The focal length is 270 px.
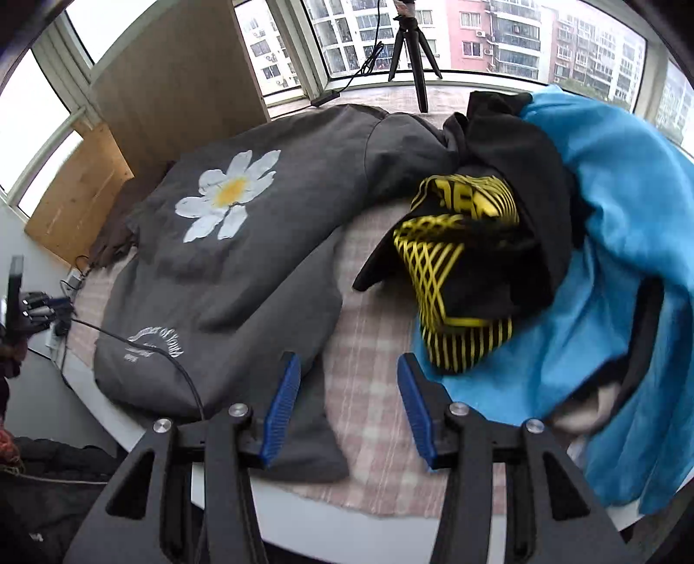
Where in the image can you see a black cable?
[176, 363]

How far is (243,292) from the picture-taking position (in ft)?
0.912

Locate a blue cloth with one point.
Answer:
(620, 208)

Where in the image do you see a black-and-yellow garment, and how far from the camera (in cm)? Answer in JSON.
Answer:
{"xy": [460, 269], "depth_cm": 16.1}

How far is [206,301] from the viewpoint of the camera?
0.284m

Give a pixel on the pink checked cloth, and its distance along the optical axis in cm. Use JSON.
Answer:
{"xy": [369, 382], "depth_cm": 21.6}

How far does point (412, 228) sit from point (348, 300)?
10.0cm

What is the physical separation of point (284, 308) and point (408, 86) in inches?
20.30

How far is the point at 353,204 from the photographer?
29.5 cm

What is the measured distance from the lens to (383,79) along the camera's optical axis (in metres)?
0.451

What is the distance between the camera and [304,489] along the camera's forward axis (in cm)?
18.3

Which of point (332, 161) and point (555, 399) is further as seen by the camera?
point (332, 161)

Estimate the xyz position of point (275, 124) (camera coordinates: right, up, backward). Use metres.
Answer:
(-0.133, 0.312, -0.424)

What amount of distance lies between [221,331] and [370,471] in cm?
20.5

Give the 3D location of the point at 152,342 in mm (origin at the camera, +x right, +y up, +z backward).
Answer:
(-258, -72, -282)

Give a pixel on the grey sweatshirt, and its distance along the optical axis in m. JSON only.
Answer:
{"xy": [243, 243], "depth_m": 0.309}

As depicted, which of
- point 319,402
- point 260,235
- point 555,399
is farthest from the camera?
point 260,235

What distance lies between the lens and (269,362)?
0.231 meters

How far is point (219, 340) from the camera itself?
0.260 meters

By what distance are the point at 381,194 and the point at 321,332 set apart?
17.0 centimetres

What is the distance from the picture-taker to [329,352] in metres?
0.235

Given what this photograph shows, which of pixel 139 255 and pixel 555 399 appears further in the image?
pixel 139 255
